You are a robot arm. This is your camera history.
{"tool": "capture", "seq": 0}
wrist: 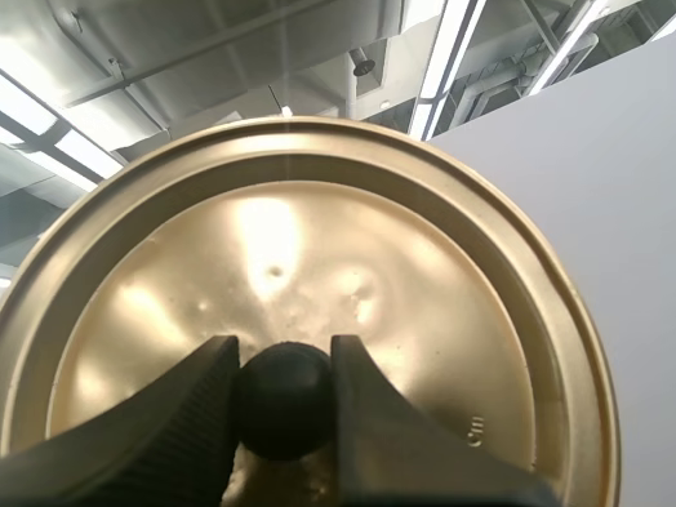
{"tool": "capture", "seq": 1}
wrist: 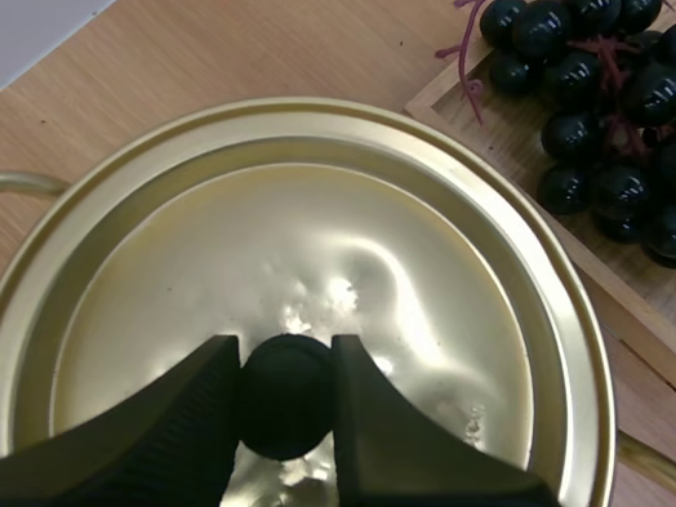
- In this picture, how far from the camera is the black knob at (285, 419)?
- 0.4 ft
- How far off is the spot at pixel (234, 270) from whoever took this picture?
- 0.5 ft
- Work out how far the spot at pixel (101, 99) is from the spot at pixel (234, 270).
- 0.5 ft
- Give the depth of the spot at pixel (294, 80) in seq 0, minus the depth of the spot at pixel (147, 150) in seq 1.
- 6.8 ft
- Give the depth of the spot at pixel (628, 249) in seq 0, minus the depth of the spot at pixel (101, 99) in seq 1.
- 0.4 ft
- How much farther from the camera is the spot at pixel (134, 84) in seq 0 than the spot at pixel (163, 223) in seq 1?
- 5.6 ft
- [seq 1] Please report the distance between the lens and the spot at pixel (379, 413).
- 0.3 ft
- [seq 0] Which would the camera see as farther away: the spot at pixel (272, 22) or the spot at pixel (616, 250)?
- The spot at pixel (272, 22)
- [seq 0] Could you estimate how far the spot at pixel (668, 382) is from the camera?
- 1.0 ft
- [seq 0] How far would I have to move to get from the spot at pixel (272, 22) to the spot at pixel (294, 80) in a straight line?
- 1.5 ft
